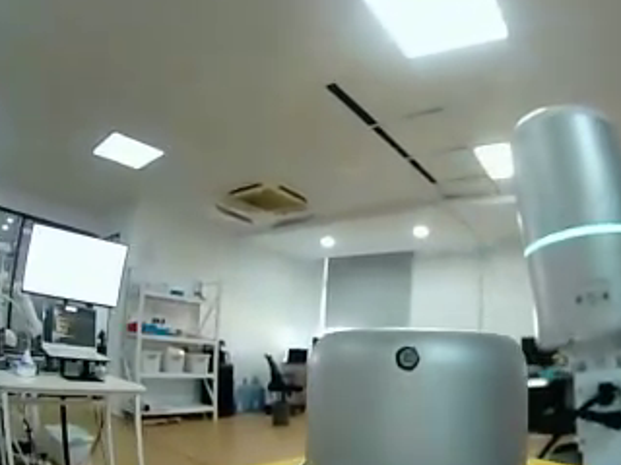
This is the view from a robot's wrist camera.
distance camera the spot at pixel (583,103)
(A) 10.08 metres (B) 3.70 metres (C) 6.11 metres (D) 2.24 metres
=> D
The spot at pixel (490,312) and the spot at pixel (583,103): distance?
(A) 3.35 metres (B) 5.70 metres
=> A
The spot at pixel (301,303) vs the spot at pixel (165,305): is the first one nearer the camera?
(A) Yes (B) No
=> B
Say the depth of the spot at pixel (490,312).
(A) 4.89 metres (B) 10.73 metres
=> A
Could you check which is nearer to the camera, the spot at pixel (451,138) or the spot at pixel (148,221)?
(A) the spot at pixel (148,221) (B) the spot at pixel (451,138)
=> B
